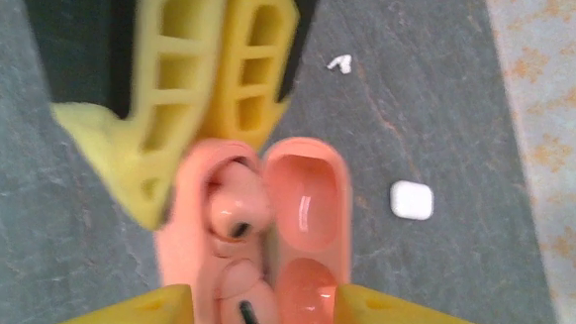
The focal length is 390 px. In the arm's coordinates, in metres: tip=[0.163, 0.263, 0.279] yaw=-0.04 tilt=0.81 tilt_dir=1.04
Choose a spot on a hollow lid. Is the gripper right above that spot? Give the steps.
Hollow lid: pixel (308, 250)
Spot straight below the gripper: (257, 301)
Offset right in the picture ≈ 0.012 m
Offset up in the picture ≈ 0.012 m
Picture right, in the arm's axes = (cos(yaw), sin(yaw)) = (cos(-0.04), sin(-0.04)) = (0.999, -0.040)
Picture up, in the arm's axes = (-sin(yaw), cos(yaw)) = (0.040, 0.999)
Move = offset right × picture right + offset up × picture up = 0.012 × (0.999, -0.040) + 0.012 × (0.040, 0.999) = (0.012, 0.012) m
New position = tip + move = (0.163, 0.263) + (0.012, 0.012) = (0.175, 0.275) m
Distance to move = √(0.012² + 0.012²) = 0.017 m
Lined up (within 0.02 m)? 0.017 < 0.02, so yes
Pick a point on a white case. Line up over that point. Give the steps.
White case: pixel (411, 201)
Spot straight below the gripper: (257, 301)
Offset right in the picture ≈ 0.318 m
Offset up in the picture ≈ 0.070 m
Picture right, in the arm's axes = (cos(yaw), sin(yaw)) = (cos(-0.04), sin(-0.04)) = (0.999, -0.040)
Picture up, in the arm's axes = (-sin(yaw), cos(yaw)) = (0.040, 0.999)
Move = offset right × picture right + offset up × picture up = 0.318 × (0.999, -0.040) + 0.070 × (0.040, 0.999) = (0.320, 0.057) m
New position = tip + move = (0.163, 0.263) + (0.320, 0.057) = (0.483, 0.320) m
Distance to move = √(0.320² + 0.057²) = 0.325 m
Lined up before the move (within 0.02 m)? 0.325 ≥ 0.02, so no
